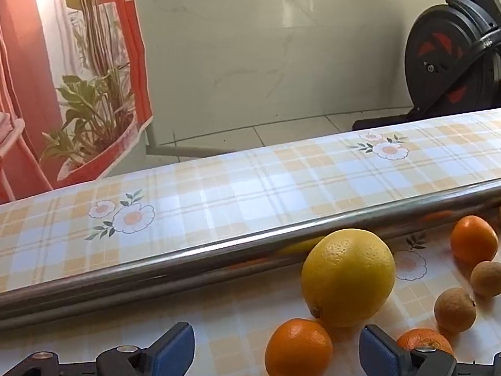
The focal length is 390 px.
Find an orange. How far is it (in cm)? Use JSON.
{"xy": [300, 347], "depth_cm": 19.6}
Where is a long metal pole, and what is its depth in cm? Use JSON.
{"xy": [275, 248], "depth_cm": 26.0}
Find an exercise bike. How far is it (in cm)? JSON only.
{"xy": [466, 62], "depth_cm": 97.4}
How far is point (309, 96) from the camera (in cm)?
141.3
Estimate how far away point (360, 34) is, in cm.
129.5
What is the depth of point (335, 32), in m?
1.266
